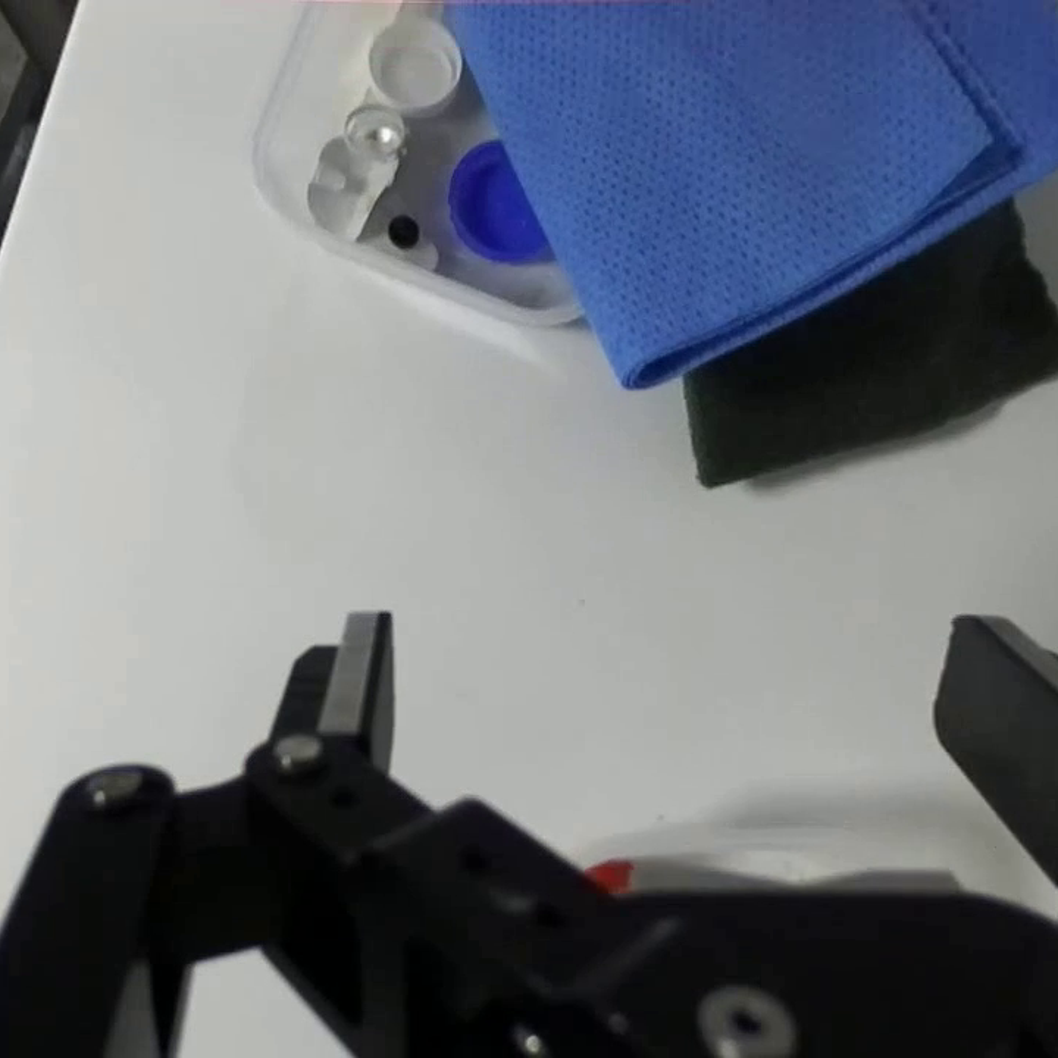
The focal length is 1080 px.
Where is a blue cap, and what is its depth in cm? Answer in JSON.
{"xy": [495, 222], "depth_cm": 34.1}
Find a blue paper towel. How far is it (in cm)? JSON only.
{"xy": [756, 141], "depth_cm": 28.1}
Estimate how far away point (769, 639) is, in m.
0.35
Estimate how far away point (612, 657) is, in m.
0.34
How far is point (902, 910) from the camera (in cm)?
9.7
